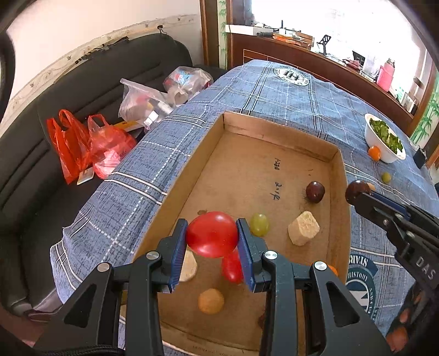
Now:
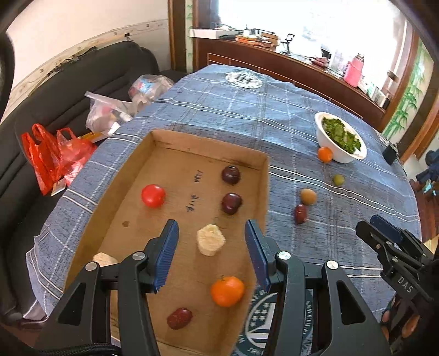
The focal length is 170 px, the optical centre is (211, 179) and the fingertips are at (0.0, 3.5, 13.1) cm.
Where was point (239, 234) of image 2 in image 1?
[325, 222]
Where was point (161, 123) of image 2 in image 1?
[226, 108]
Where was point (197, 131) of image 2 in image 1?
[267, 119]
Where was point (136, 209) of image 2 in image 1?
[213, 196]
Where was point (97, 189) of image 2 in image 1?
[160, 172]
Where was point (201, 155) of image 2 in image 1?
[274, 144]
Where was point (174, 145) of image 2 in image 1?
[246, 131]
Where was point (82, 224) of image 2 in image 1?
[140, 214]
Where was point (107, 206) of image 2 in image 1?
[180, 191]
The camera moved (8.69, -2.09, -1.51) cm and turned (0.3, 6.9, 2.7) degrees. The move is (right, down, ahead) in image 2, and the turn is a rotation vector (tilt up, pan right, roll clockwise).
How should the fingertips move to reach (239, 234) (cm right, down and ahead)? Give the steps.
In image 1: (325, 222)
Lens distortion: too large to triangulate
Depth: about 21.2 cm
Right of the camera: about 3.7 cm
Down from the camera: about 7.3 cm
From the fingertips = (right, down, depth) - fingertips = (3.7, 7.3, 21.2) - (0.0, 3.5, 13.1) = (3.7, 3.8, 8.1) cm
Is that point where the fingertips would close? no
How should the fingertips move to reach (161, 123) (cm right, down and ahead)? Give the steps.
In image 1: (226, 108)
Lens distortion: too large to triangulate
Depth: about 31.9 cm
Right of the camera: about -10.1 cm
Down from the camera: about -11.4 cm
From the fingertips = (right, down, depth) - fingertips = (-10.1, -11.4, 31.9) - (0.0, 3.5, 13.1) = (-10.1, -14.9, 18.8) cm
Is that point where the fingertips would close? no
